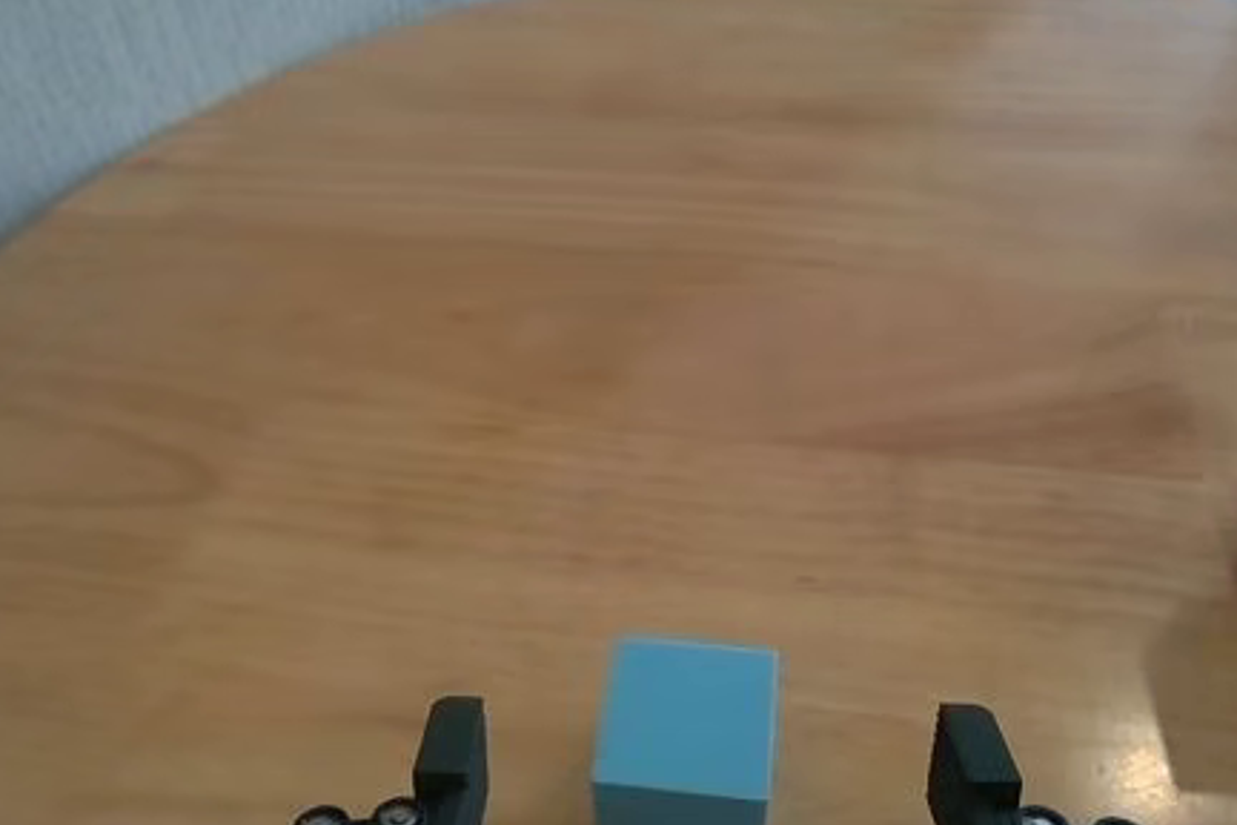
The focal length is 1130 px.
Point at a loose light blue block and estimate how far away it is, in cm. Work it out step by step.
Location: (688, 754)
Endpoints: (597, 743), (773, 767)
Size in the image = √((773 - 597)² + (767 - 743)²) = 178 px
Physical size ≈ 3.0 cm
Depth = focal length · physical size / size in the image = 1130 · 3.0 / 178 = 19.0 cm
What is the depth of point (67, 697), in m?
0.235
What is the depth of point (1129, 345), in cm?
30.7
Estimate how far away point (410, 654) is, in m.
0.241
